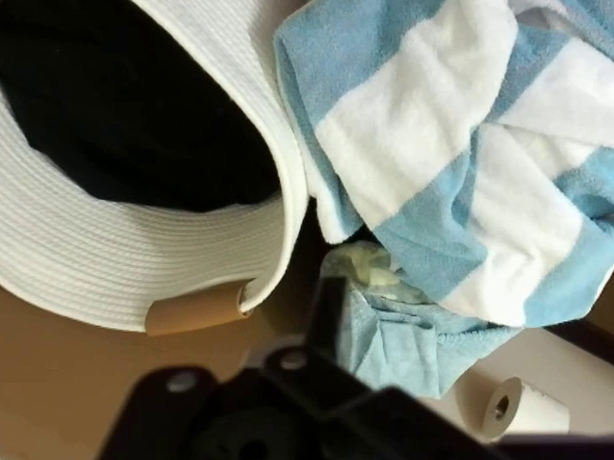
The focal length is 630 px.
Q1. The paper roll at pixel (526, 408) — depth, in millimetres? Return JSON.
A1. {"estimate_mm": 1016}

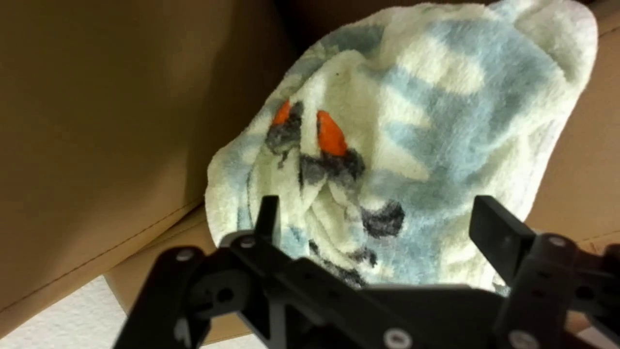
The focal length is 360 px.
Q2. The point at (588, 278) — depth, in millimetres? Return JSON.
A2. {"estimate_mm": 111}

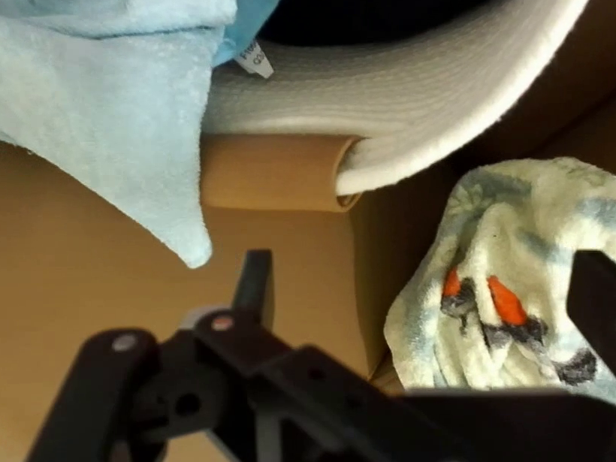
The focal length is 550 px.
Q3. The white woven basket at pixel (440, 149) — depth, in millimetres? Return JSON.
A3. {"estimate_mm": 192}

